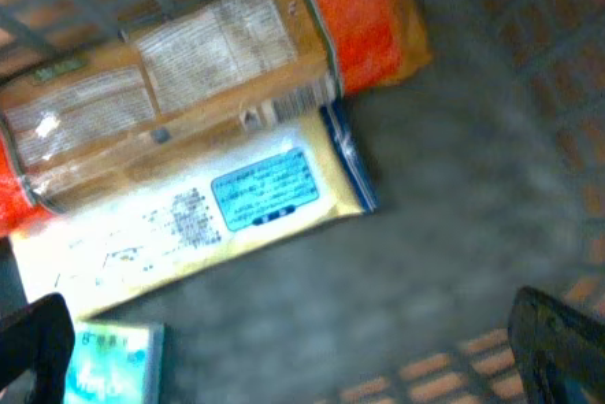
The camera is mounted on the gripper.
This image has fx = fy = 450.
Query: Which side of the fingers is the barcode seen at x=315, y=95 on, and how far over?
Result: Right: 0.013 m.
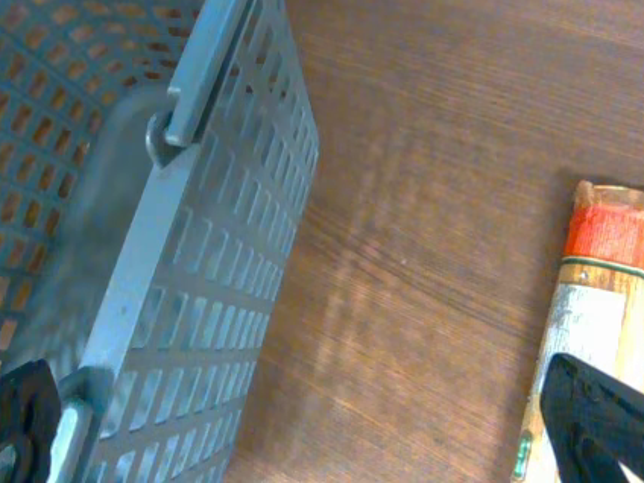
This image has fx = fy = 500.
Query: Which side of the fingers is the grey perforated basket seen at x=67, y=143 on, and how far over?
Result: Left: 0.217 m.
